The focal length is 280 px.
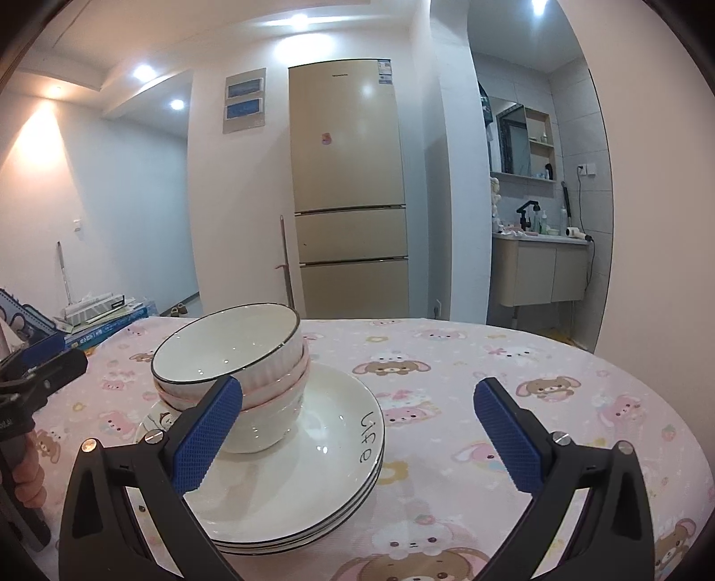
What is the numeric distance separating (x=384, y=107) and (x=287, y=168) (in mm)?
773

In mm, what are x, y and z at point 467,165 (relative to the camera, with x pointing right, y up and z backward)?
(573, 683, -1213)

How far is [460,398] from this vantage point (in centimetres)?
27.2

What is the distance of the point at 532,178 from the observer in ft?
5.10

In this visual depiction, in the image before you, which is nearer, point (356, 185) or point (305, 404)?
point (305, 404)

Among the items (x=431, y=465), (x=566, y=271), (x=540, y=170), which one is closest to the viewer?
(x=431, y=465)

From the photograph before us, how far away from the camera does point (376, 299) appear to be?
1.33 metres

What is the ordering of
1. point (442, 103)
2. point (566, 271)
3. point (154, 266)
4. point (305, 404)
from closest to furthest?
point (305, 404) → point (442, 103) → point (566, 271) → point (154, 266)

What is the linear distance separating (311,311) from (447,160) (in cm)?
104.5

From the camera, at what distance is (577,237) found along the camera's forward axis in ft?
4.53

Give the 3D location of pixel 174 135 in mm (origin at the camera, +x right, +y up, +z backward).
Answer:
(-2360, 2133, -2534)

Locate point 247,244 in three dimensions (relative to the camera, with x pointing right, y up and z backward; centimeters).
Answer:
(-72.3, 36.0, -171.4)

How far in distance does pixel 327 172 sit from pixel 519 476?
50.78 inches

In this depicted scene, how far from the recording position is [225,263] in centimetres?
174.8

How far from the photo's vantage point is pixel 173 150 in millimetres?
2576

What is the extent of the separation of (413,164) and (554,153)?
1.20 metres

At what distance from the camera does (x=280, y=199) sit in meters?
1.64

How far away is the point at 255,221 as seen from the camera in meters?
1.67

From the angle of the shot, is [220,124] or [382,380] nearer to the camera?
[382,380]

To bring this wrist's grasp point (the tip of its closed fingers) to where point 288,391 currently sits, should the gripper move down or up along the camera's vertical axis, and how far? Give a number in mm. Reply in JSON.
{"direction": "down", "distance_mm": 19}

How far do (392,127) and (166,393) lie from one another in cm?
133.2

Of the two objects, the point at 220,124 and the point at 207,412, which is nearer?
the point at 207,412

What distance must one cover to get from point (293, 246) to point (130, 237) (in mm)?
2127

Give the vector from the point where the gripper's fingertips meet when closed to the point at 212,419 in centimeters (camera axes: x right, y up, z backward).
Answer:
(-5.2, -0.6, 4.8)

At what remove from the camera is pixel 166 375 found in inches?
5.74

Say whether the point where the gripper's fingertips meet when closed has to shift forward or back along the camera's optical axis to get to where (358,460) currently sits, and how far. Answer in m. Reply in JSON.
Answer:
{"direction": "forward", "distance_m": 0.035}

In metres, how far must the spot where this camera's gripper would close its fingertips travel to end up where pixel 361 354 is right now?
0.26
